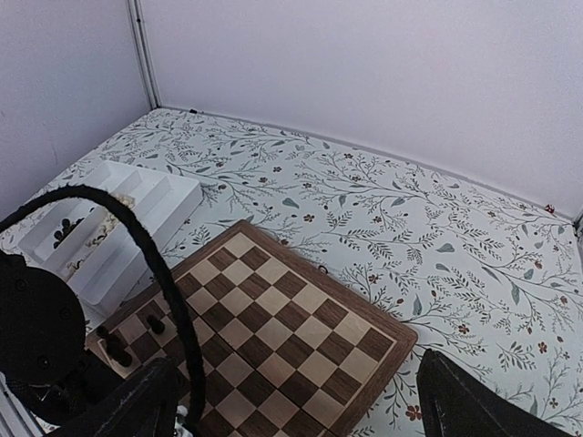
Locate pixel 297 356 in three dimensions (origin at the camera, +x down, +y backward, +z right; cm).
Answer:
(14.4, -29.9, 0.5)

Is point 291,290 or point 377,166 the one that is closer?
point 291,290

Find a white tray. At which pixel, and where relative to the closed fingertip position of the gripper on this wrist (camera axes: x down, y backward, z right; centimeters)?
[147, 195], offset (-8.8, -39.1, -24.7)

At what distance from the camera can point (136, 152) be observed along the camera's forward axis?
653mm

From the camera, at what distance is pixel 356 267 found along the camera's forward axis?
410 millimetres

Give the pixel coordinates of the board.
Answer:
[274, 338]

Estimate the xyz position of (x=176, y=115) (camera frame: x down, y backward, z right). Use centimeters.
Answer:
(-27.9, -78.8, -32.2)

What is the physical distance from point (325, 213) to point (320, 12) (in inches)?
15.13

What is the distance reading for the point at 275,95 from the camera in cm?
67.4

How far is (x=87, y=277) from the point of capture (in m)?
0.39

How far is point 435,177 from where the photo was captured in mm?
554

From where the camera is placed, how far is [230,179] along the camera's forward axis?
1.835 feet

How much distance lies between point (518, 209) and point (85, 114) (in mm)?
1044

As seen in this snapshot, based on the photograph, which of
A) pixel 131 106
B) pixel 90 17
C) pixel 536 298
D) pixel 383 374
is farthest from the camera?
pixel 131 106

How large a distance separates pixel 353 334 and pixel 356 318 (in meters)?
0.02

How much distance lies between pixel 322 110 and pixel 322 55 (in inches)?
4.85

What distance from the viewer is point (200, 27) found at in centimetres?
63.7

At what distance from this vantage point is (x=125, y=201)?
50.2cm

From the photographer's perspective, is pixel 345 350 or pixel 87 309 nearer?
pixel 345 350
